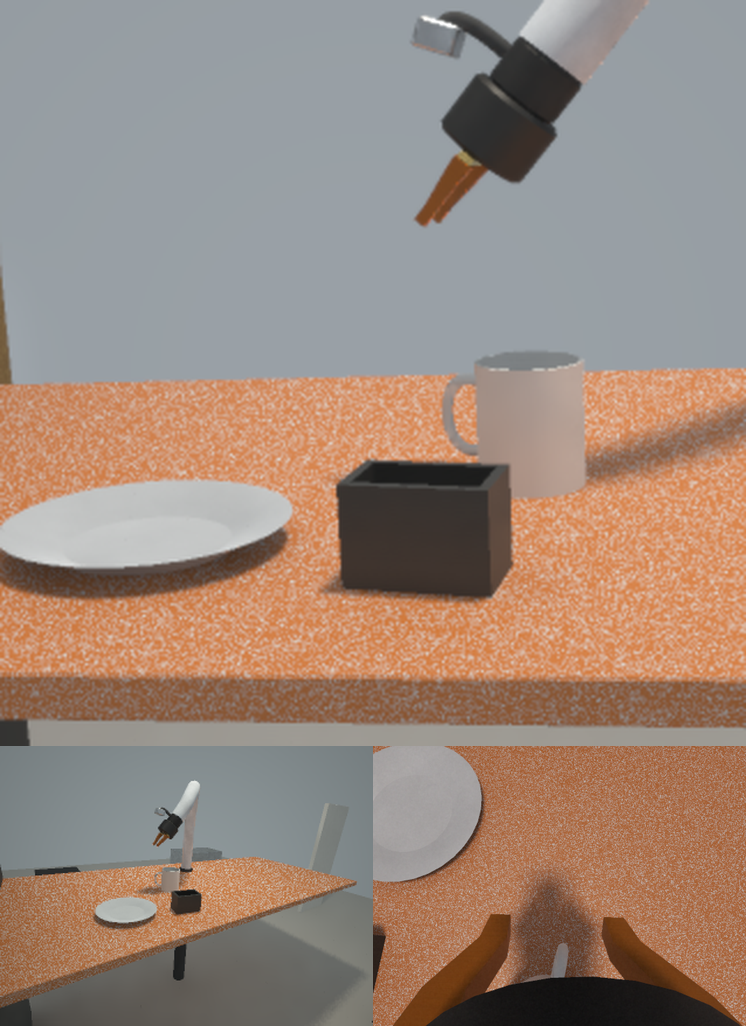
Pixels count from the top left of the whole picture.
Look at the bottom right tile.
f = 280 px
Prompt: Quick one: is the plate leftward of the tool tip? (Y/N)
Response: Y.

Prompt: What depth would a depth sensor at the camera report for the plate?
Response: 16.0 in.

